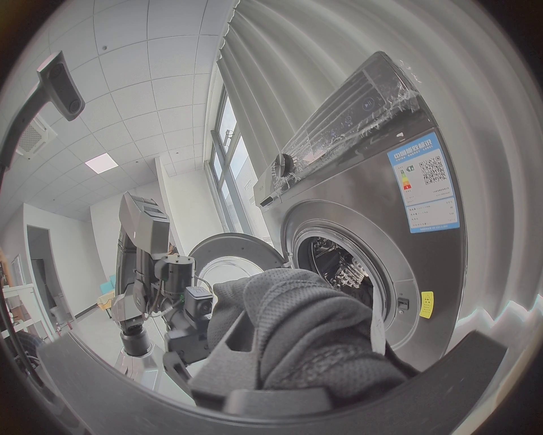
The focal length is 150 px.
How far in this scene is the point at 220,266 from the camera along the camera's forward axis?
1.660ft

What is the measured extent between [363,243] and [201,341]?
0.958ft

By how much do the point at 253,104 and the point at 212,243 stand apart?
1158mm

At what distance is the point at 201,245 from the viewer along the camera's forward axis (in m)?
0.52

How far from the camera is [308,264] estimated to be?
19.76 inches

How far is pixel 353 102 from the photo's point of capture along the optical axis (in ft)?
0.51

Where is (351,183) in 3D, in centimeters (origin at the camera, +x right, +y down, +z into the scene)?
(12.7, -5.5, 21.3)

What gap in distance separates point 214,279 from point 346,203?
0.49 meters

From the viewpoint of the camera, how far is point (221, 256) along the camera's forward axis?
0.52m

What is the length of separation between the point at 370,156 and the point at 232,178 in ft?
9.48

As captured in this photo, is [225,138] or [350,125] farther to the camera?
[225,138]

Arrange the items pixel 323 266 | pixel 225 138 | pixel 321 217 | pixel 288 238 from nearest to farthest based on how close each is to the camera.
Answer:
pixel 321 217 < pixel 288 238 < pixel 323 266 < pixel 225 138

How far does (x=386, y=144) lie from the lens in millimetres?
145

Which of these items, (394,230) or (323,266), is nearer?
(394,230)

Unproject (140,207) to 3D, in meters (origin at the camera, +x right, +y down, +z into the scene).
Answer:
(-0.239, -0.017, 0.210)

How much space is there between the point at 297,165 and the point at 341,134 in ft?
0.42

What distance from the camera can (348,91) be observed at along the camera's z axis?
157 mm

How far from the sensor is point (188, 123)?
2.25 m

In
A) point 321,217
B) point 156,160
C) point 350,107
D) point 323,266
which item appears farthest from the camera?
point 156,160

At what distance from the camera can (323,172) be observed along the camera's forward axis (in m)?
0.26

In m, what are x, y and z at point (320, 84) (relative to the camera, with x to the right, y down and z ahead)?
(0.258, -0.704, 0.592)

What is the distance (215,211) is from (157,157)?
6.539 feet

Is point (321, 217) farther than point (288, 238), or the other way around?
point (288, 238)
